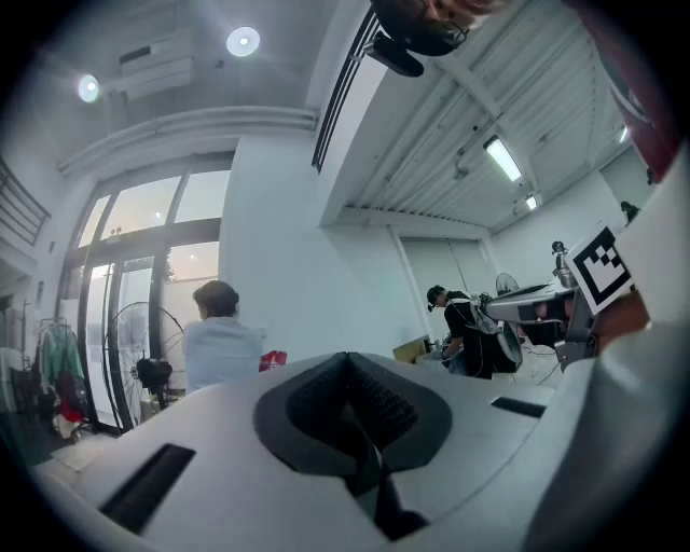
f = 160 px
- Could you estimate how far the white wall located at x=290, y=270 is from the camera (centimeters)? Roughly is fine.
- 174 cm
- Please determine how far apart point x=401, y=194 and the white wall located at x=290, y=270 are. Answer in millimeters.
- 1927 mm
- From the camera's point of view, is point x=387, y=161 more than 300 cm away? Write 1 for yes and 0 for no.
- 0
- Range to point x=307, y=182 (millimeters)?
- 2283 mm
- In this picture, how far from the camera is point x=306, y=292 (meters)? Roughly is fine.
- 1.72 m
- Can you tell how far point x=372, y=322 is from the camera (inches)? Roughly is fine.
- 74 in
